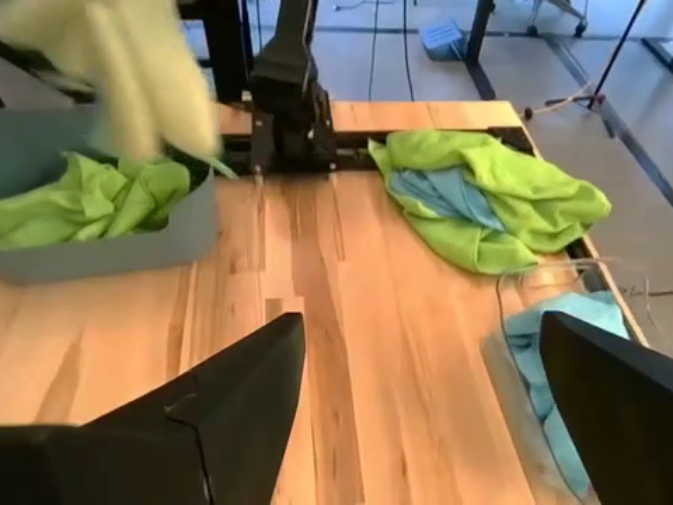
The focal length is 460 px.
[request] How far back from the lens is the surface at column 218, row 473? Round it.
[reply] 7 cm
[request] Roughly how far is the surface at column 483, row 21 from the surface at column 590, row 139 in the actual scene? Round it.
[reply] 90 cm
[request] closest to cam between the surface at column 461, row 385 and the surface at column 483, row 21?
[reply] the surface at column 461, row 385
